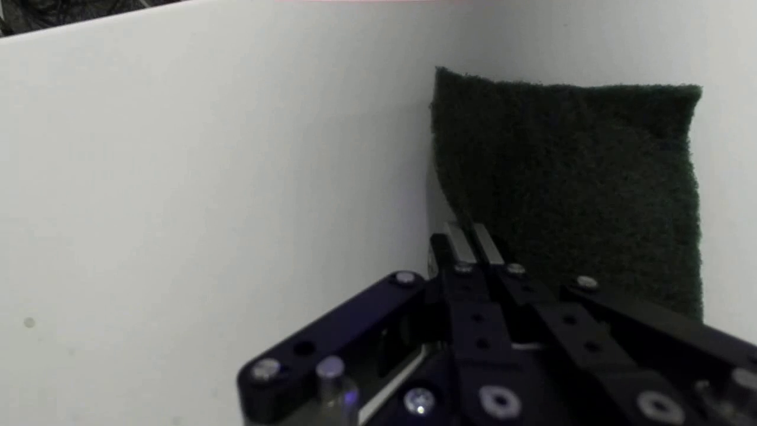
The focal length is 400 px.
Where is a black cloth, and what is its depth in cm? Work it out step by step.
Position in the image: (579, 177)
Opposite edges: (440, 185), (699, 203)
Size in pixels = sqrt((699 - 440)^2 + (203 - 185)^2) = 260 px
Actual size ≈ 11.3 cm
Distance from the camera = focal length * actual size / size in pixels = 400 * 11.3 / 260 = 17.4 cm
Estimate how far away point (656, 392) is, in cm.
7.2
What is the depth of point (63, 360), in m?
0.180
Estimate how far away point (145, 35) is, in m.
0.186
